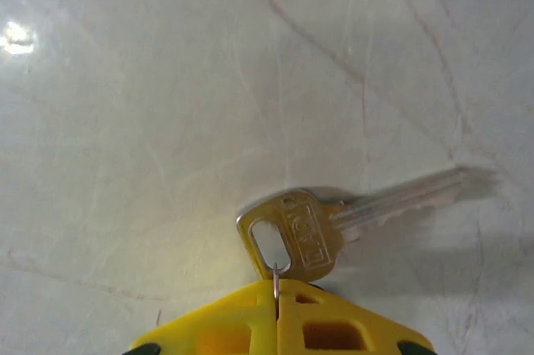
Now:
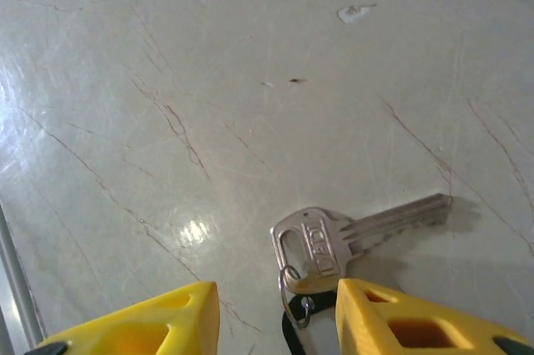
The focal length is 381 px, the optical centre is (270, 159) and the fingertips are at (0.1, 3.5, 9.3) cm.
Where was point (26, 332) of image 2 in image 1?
out of view
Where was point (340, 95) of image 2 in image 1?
out of view
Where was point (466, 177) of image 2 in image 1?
[384, 86]
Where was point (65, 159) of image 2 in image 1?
out of view
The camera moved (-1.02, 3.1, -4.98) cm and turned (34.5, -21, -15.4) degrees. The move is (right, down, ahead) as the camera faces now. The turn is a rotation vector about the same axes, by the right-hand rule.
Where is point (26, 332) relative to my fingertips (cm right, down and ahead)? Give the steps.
In image 1: out of view, so can't triangulate
Depth: about 15.2 cm
Right of the camera: about -9.9 cm
Down from the camera: about 7.0 cm
From the fingertips = (right, down, depth) - fingertips = (-9.9, 7.0, 15.2) - (0.1, 3.5, 9.3) = (-10.0, 3.5, 5.9) cm
Is that point where the fingertips would close? no
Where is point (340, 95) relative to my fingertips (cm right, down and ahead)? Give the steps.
In image 1: out of view, so can't triangulate
Depth: about 11.9 cm
Right of the camera = (x - centre x) * depth / focal length = (340 - 270) * 11.9 / 381 = 2.2 cm
Down from the camera = (y - centre y) * depth / focal length = (95 - 159) * 11.9 / 381 = -2.0 cm
From the fingertips = (right, down, depth) - fingertips = (2.2, -2.0, 11.9) - (0.1, 3.5, 9.3) = (2.1, -5.5, 2.6) cm
Is that point where the fingertips would close? no
